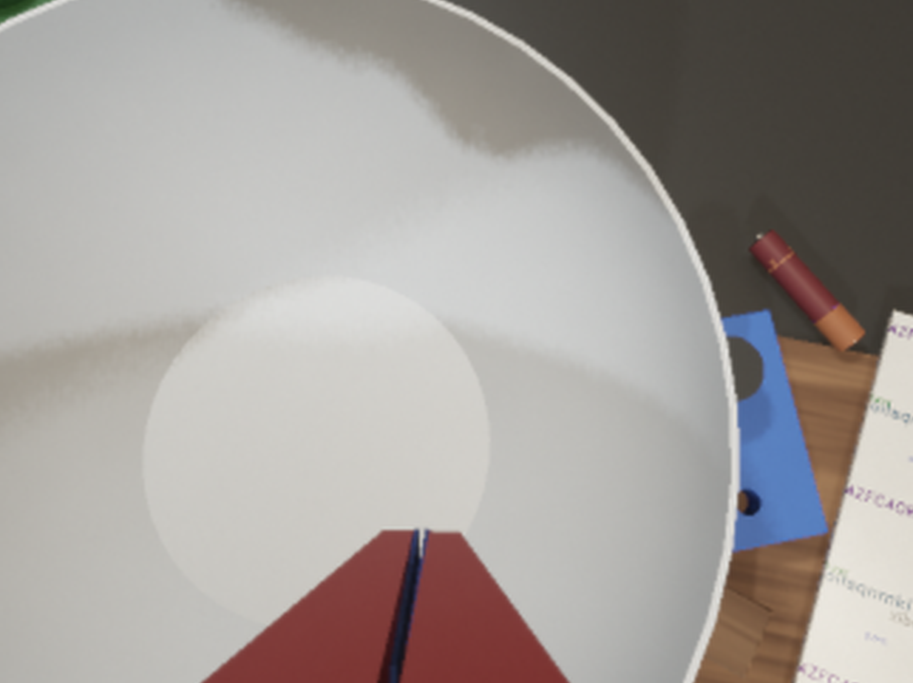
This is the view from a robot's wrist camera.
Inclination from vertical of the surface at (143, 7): 3°
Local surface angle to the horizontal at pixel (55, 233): 59°
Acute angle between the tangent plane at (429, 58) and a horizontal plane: 80°
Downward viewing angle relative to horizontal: 80°
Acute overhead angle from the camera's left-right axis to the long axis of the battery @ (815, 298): 53°
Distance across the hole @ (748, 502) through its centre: 0.8 centimetres
